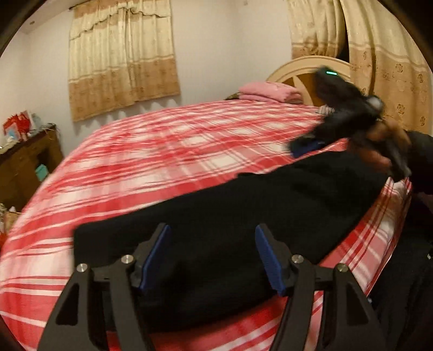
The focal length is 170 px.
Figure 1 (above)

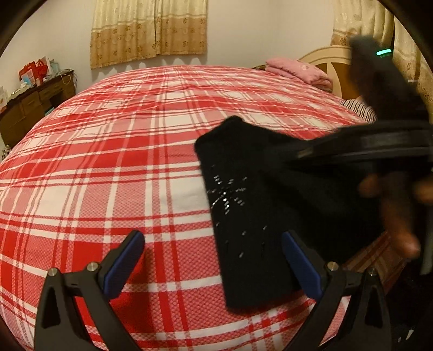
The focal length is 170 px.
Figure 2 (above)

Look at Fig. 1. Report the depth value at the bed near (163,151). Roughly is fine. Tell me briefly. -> Somewhere near 39 cm.
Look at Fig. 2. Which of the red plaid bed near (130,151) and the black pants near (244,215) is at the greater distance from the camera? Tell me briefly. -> The farther one is the red plaid bed.
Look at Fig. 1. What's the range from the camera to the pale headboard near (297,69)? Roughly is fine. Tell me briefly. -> Looks like 119 cm.
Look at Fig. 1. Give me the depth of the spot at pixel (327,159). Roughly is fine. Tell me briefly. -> About 29 cm from the camera.
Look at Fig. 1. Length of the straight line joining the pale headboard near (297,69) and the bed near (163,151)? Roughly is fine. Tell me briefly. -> About 166 cm apart.
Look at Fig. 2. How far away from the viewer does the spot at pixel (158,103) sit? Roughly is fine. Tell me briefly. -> Its depth is about 31 cm.
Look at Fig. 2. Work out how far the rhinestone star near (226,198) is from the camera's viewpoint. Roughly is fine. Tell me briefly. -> That's 12 cm.
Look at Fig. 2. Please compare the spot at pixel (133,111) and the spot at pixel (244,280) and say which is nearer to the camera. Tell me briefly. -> The spot at pixel (244,280), I think.
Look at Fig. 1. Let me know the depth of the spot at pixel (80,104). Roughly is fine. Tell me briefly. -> 140 cm, roughly.
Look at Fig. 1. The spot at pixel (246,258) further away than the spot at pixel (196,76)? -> No.
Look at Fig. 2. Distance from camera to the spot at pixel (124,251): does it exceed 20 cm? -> No.
